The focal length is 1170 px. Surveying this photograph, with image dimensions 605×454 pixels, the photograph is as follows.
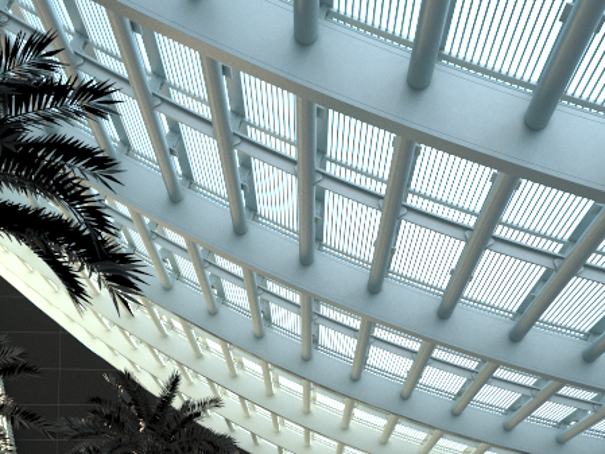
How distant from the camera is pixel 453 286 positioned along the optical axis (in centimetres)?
1409

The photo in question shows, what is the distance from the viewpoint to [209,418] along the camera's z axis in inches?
1552

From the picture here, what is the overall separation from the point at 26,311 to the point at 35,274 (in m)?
6.89

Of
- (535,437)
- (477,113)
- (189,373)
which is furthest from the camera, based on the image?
(189,373)

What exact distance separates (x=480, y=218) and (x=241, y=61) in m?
3.20

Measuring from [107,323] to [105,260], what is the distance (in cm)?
2415

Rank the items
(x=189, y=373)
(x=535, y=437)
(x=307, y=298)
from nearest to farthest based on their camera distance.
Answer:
1. (x=307, y=298)
2. (x=535, y=437)
3. (x=189, y=373)

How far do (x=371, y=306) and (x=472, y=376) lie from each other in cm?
360

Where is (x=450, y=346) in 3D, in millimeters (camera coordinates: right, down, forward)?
(1917, 1522, 15440)

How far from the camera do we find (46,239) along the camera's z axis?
9.96 meters

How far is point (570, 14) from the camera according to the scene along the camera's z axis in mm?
8169

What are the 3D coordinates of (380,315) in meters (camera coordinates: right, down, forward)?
(1.01, 1.13, 15.48)

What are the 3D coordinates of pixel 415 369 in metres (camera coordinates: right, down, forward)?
(1.80, 2.21, 18.77)

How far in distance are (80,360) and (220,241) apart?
2599cm

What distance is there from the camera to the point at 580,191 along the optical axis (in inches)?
381

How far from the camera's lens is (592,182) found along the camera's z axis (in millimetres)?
9541

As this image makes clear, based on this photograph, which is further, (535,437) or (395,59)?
(535,437)

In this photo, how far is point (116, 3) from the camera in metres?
10.1

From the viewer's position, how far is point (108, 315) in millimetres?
28010

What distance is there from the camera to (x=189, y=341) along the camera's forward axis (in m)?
26.1

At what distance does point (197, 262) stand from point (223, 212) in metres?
2.80

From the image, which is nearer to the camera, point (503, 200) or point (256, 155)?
point (503, 200)

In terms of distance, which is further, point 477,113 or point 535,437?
point 535,437
